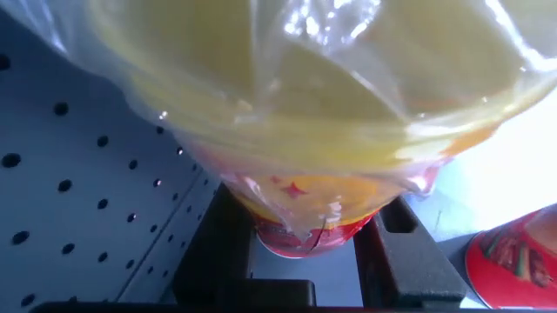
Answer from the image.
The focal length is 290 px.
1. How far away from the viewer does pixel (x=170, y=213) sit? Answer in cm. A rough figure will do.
20 cm
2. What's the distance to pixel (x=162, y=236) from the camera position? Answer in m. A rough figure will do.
0.20 m
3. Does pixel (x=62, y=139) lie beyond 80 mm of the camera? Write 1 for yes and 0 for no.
1
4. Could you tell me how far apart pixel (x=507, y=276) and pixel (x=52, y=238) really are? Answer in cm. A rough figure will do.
25 cm
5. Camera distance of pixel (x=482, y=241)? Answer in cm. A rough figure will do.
20 cm
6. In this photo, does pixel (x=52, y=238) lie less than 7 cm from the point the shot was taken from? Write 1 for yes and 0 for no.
0
